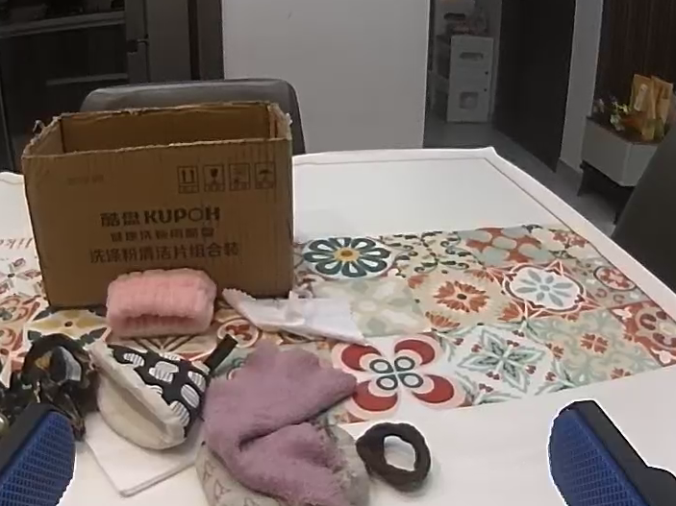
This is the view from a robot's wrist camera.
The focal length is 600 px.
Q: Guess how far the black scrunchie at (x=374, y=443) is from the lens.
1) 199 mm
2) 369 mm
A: 2
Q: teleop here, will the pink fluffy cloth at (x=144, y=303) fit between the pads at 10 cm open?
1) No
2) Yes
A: 2
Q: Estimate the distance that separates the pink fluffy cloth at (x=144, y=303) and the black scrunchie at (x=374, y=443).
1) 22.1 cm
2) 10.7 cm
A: 1
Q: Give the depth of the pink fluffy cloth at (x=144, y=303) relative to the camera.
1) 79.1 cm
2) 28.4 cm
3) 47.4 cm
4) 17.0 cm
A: 3
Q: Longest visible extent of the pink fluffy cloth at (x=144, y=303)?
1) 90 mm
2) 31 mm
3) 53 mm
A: 1
